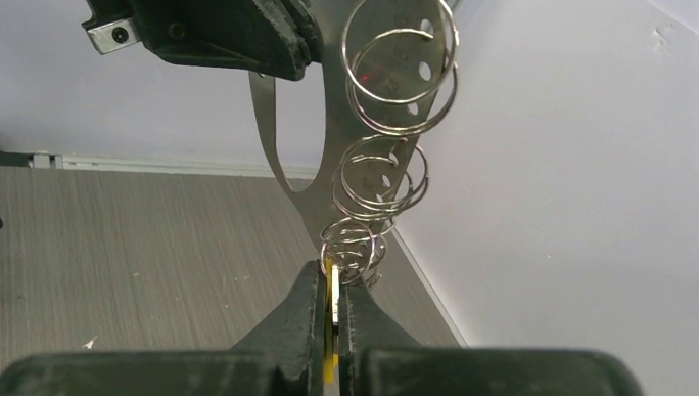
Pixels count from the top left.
depth of the spot at pixel 428,154 = 37 inches
the spot at pixel 428,154 to the spot at pixel 626,218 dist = 16 inches
distance from camera to the spot at pixel 481,103 = 33 inches
distance the spot at pixel 296,318 to the spot at pixel 667,160 = 27 inches
